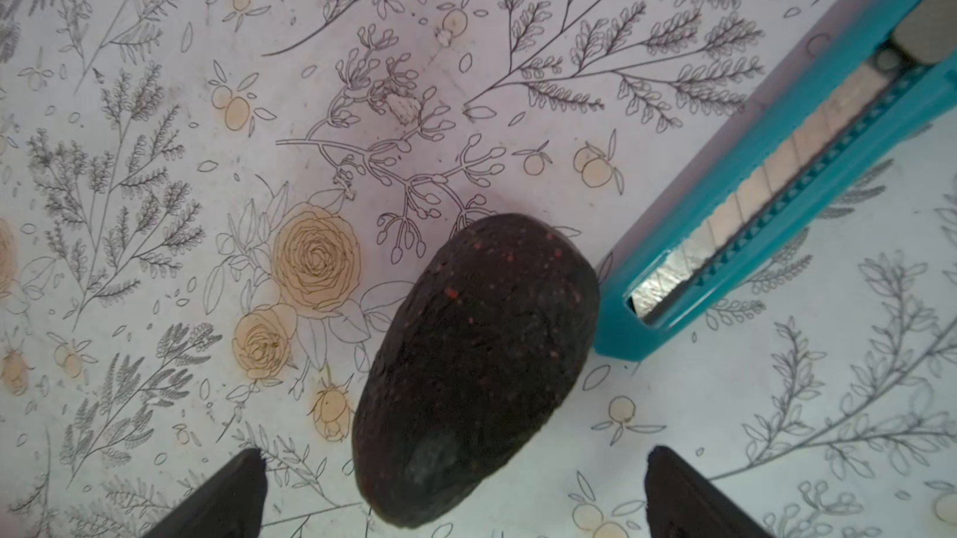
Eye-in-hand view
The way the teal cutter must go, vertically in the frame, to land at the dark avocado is down.
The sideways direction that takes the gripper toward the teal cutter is right.
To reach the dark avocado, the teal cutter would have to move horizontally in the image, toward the left.
